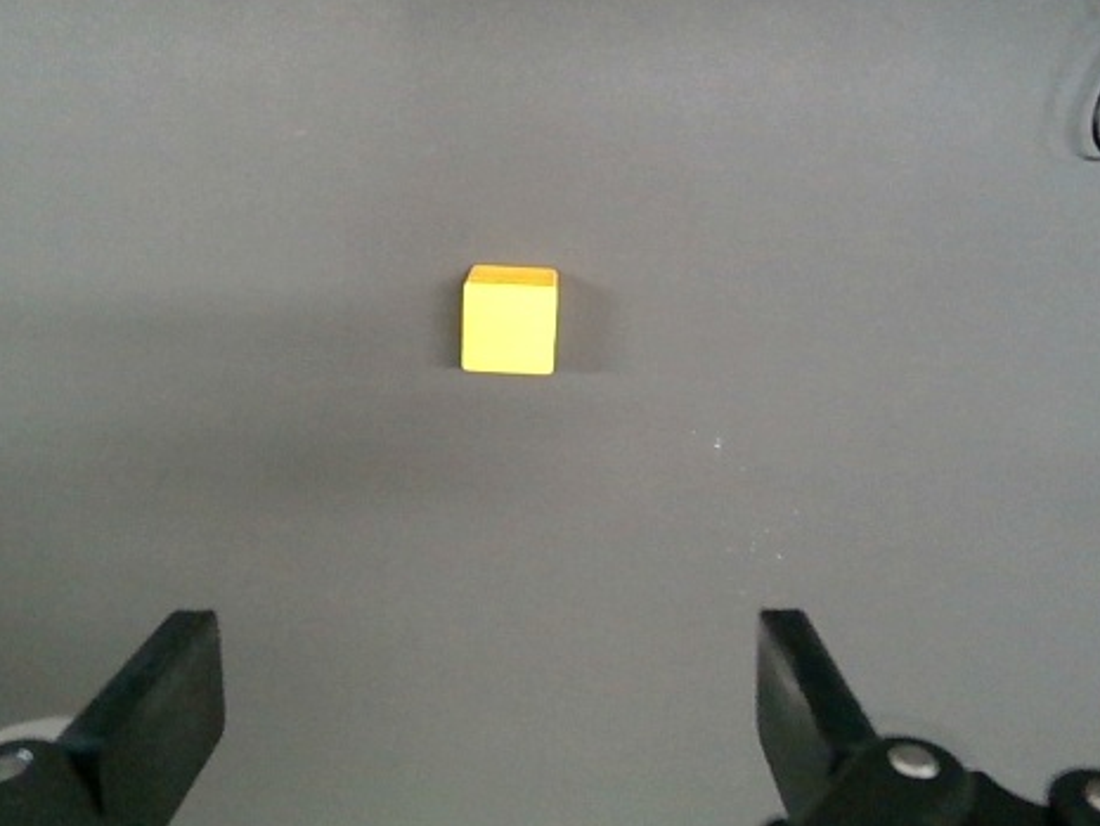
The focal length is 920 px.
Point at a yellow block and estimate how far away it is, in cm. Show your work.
Location: (507, 301)
Endpoints: (464, 319), (554, 319)
Apparent size = 554 - 464 = 90 px
True size ≈ 4.9 cm
Distance = focal length × true size / apparent size = 920 × 4.9 / 90 = 50.1 cm
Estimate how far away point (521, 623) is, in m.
0.60
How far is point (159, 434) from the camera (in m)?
0.57
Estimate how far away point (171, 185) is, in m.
0.54
